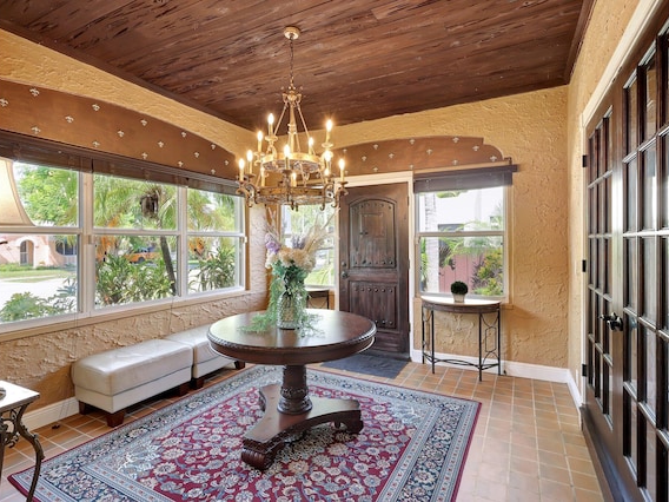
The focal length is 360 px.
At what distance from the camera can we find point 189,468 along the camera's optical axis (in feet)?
6.90

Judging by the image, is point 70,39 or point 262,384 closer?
point 70,39

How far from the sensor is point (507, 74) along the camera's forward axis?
322 cm

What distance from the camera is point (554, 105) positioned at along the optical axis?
344 cm

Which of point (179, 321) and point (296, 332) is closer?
point (296, 332)

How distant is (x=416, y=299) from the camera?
4.10m

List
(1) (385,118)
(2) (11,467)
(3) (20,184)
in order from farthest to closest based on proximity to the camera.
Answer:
(1) (385,118) > (3) (20,184) > (2) (11,467)

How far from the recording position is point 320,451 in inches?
89.2

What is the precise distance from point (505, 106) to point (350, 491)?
3.60 m

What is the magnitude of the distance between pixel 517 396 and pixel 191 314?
3.21 meters

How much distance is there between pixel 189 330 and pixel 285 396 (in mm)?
1630

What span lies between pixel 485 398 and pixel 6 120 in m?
4.14

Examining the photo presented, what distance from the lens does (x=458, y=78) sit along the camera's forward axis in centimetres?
328

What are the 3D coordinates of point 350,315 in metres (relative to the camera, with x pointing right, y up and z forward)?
(0.12, -0.51, 2.87)

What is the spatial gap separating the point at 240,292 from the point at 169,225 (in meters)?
1.24

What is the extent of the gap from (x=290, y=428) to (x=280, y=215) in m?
3.12

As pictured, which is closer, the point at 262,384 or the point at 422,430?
the point at 422,430

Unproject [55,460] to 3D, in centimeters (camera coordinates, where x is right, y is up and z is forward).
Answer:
(-169, -127, 218)

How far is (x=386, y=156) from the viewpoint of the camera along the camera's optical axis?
166 inches

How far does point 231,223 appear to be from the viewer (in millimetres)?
4429

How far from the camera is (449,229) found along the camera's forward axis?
13.1 ft

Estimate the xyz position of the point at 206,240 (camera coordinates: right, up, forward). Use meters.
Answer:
(-1.45, 0.11, 4.09)

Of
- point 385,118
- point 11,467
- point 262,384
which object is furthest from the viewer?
point 385,118
